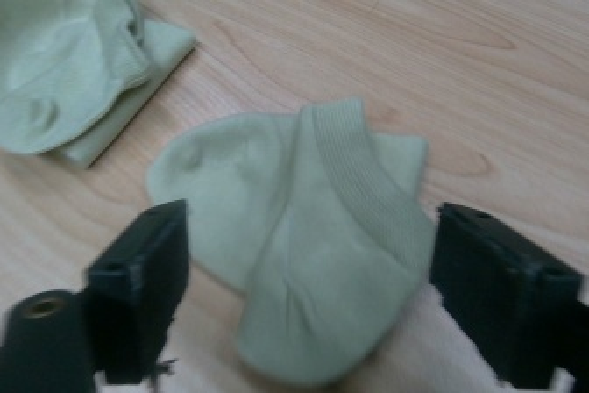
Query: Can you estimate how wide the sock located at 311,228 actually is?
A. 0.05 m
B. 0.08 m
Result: B
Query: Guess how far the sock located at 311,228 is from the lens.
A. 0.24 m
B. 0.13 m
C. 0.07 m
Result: B
